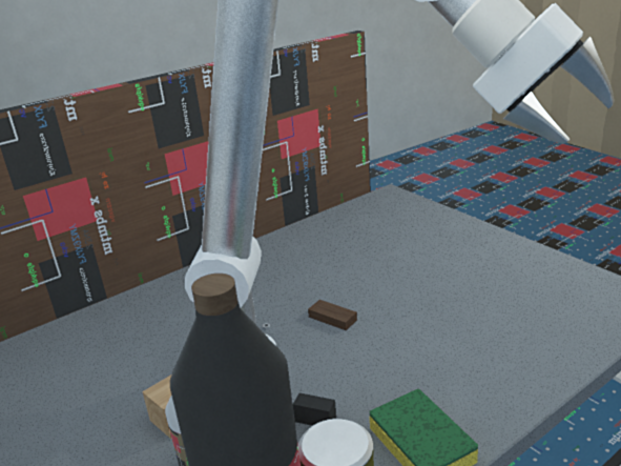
(1) Am I right that the block at <313, 409> is closer to the camera than the bottle at <240, 434>, or not?
Solution: No.
(2) Depth to pixel <172, 286>, please.
Solution: 105.7 cm.
(3) Distance from camera to pixel <519, 259> minus distance to pixel <550, 121>: what is it?
Solution: 37.4 cm.
